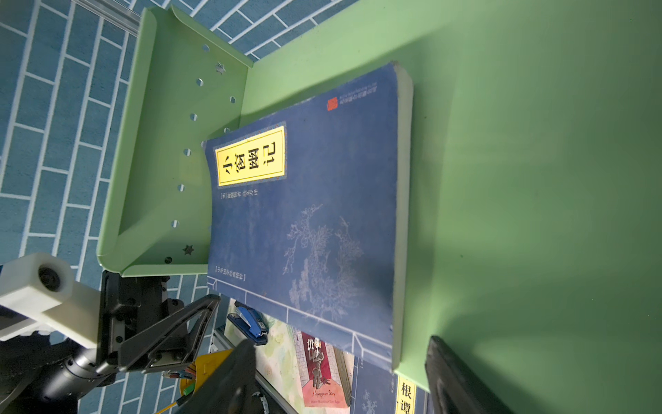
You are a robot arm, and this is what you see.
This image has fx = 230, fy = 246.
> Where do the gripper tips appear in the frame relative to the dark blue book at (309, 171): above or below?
The gripper tips appear below the dark blue book at (309, 171) in the frame.
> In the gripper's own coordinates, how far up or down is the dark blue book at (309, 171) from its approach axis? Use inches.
It's 1.9 inches up.
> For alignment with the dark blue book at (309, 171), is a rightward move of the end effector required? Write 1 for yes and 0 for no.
0
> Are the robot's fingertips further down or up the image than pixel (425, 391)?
In the image, the robot's fingertips appear further up.
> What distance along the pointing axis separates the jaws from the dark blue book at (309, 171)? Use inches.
Close to 2.8 inches.
